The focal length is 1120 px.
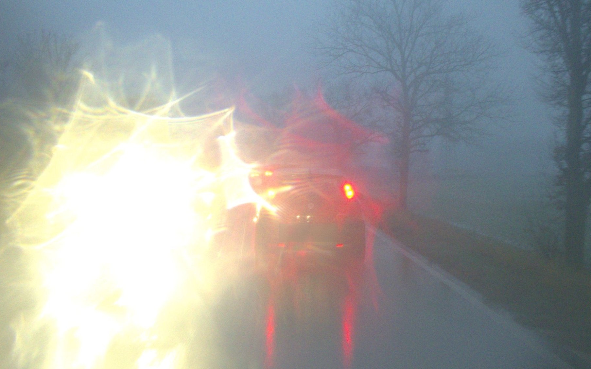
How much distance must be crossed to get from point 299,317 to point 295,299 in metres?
0.25

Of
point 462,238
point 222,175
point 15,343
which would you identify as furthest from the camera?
point 222,175

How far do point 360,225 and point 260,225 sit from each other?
4.64ft

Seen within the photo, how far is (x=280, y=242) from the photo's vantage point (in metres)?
15.9

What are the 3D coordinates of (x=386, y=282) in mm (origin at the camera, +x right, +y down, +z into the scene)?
(1278, 1360, 15691)

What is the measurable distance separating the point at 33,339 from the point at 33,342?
25 centimetres

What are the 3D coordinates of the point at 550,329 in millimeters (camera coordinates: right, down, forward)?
(2377, 1345, 10458)

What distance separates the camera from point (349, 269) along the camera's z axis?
625 inches

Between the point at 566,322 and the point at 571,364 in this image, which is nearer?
the point at 571,364

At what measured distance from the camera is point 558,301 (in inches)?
477

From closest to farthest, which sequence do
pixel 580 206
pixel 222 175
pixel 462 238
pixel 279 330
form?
pixel 279 330 < pixel 462 238 < pixel 580 206 < pixel 222 175

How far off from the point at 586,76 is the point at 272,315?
10984mm

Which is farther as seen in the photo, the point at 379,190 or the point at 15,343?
the point at 379,190

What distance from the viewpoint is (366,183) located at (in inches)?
630

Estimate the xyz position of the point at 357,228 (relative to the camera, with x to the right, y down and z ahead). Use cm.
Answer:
(88, 62, 1590)

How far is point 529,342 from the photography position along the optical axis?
968cm

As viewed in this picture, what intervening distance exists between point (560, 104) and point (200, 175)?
3610cm

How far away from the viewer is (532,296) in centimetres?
1242

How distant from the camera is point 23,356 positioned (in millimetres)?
8863

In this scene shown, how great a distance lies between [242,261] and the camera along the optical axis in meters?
15.8

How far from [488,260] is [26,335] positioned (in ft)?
28.1

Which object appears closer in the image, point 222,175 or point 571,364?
point 571,364

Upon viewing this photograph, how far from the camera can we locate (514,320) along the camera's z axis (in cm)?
1113
